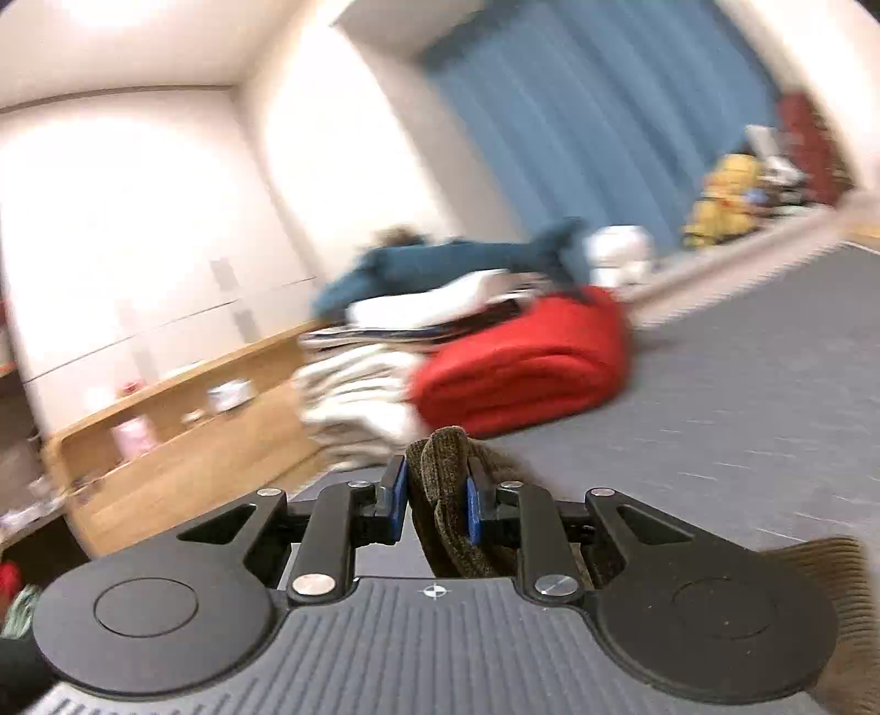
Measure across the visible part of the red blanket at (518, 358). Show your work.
True size: about 26.9 cm
Edge pixels: (508, 322), (536, 423)
Size in pixels = sqrt((536 - 508)^2 + (423 - 322)^2) = 105 px
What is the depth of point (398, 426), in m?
1.244
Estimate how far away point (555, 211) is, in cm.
200.4
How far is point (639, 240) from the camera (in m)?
1.318
